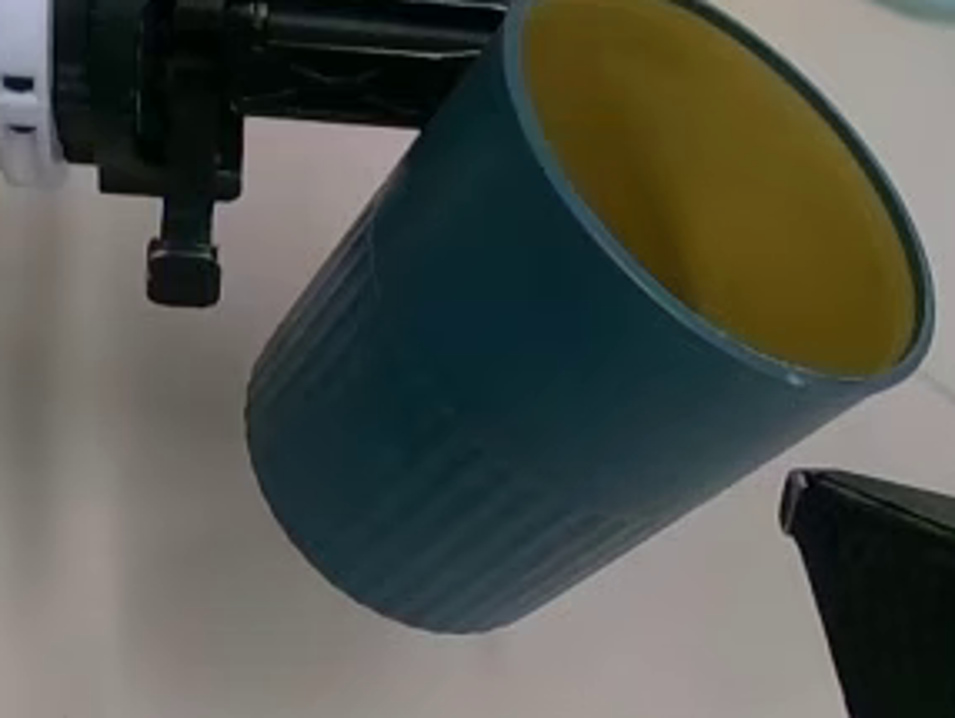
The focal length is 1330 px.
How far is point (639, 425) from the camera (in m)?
0.18
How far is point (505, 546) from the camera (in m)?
0.21
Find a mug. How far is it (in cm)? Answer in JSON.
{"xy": [572, 322], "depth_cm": 17.1}
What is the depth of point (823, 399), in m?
0.17
